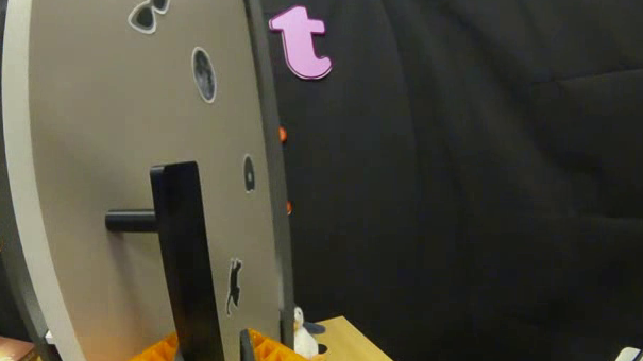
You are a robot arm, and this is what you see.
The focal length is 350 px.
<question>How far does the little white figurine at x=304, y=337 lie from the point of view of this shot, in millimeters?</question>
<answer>656 mm</answer>
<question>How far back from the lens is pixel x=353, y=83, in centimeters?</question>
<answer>92.4 cm</answer>
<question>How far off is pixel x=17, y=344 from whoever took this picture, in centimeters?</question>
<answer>44.9 cm</answer>
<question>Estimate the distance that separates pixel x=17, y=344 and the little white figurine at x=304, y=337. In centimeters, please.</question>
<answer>63.7 cm</answer>
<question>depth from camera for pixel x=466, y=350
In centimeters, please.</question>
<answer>88.0 cm</answer>
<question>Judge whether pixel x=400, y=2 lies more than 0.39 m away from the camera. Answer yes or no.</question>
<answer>yes</answer>
